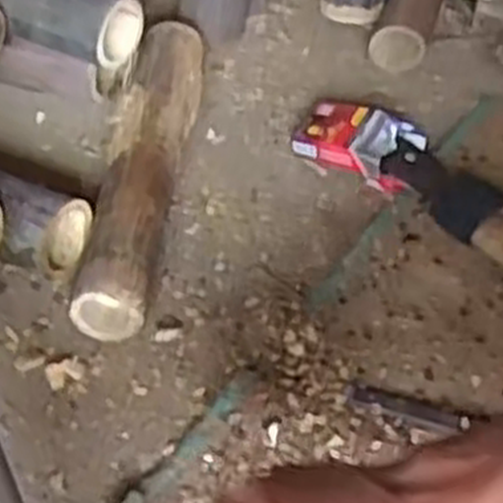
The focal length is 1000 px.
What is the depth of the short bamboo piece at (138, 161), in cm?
87.8
